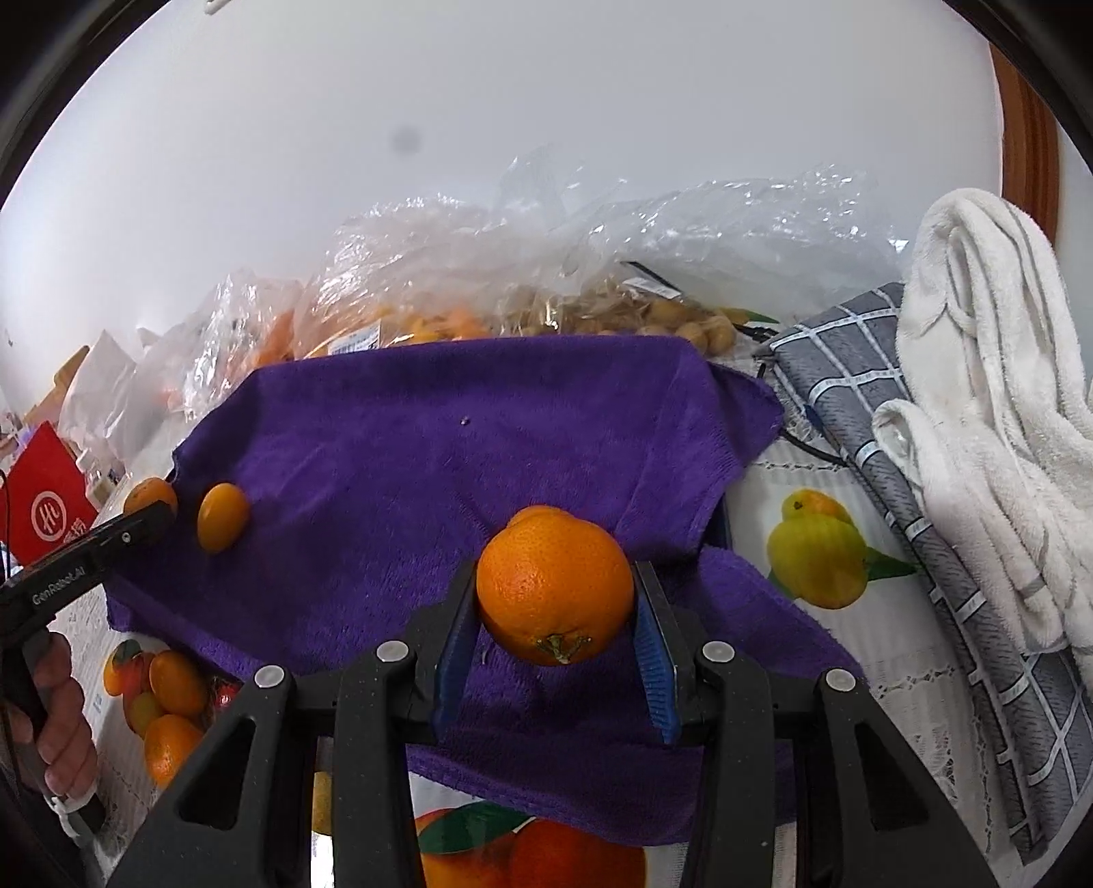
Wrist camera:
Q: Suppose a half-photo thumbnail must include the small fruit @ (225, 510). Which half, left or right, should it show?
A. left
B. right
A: A. left
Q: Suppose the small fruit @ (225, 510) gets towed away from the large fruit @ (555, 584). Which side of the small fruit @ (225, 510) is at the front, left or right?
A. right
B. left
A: B. left
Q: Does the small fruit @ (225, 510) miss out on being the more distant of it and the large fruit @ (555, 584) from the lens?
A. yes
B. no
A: B. no
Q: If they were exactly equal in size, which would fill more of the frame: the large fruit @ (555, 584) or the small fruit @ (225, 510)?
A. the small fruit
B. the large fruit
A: B. the large fruit
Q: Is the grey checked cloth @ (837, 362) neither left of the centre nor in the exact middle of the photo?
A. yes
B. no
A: A. yes
